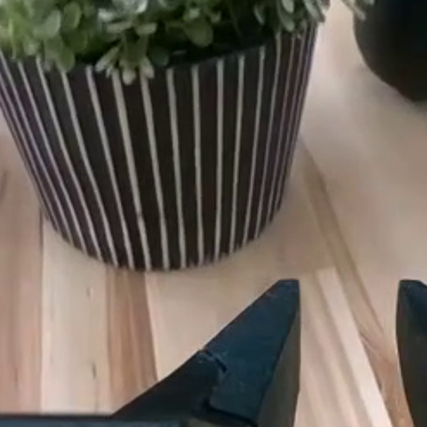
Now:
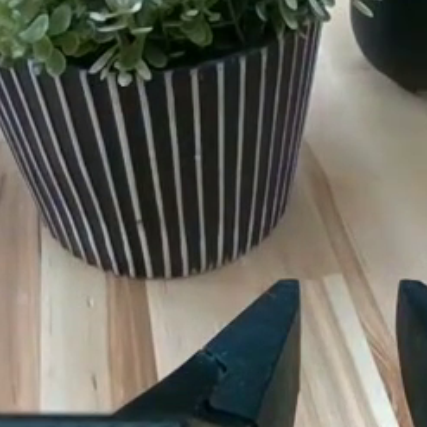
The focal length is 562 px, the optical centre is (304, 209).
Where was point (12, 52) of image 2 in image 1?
[25, 48]
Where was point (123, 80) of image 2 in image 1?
[127, 77]
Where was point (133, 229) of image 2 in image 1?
[134, 221]
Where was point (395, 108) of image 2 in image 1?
[389, 109]
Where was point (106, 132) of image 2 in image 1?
[109, 127]
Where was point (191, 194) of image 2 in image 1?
[190, 188]
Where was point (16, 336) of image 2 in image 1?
[18, 325]
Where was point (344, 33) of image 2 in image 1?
[345, 40]
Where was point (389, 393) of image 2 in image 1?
[380, 383]
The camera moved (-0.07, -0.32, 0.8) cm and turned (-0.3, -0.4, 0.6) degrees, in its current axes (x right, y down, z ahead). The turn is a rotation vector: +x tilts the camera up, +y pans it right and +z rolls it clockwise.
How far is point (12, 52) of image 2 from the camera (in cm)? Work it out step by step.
In image 1: (25, 48)
Lens distortion: small
Corrected for the turn = (25, 48) rotated by (0.3, 0.4, -0.6) degrees = (28, 48)
Shift in x = 28 - 12 = 16 px
Pixels from centre = 28 - 304 = -276 px
Depth = (focal length * move right - pixels from centre * move ahead) / shift = (562 * (-0.07) - (-276) * 0.8) / 16 = (-39.34 - (-220.8)) / 16 = 181.46 / 16 = 11.3 cm
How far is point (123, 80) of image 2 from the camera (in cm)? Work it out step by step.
In image 1: (127, 77)
Lens distortion: small
Corrected for the turn = (127, 77) rotated by (0.3, 0.4, -0.6) degrees = (130, 76)
Shift in x = 130 - 123 = 7 px, too small to triangulate
Depth by eye ≈ 15.4 cm
